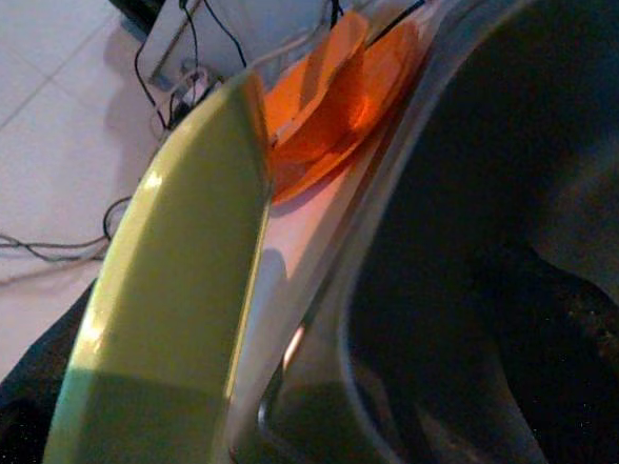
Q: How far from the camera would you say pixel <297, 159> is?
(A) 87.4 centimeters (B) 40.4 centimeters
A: B
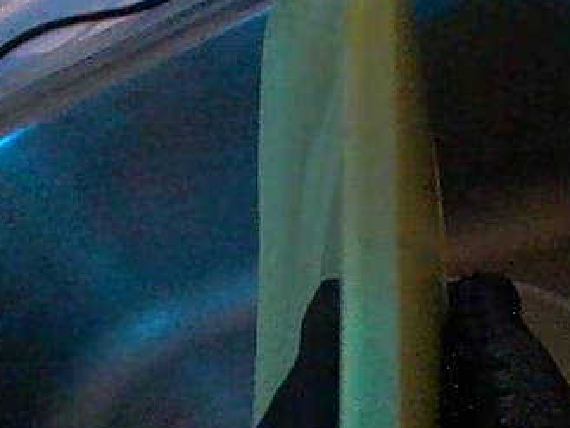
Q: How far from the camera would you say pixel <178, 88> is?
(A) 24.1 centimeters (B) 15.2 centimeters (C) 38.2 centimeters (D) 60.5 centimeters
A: C
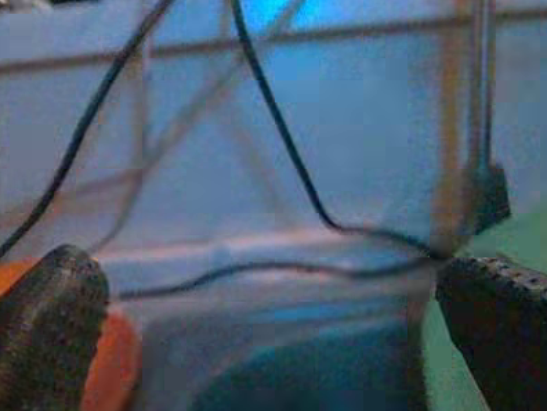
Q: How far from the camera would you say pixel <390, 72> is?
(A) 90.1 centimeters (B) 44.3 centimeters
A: B
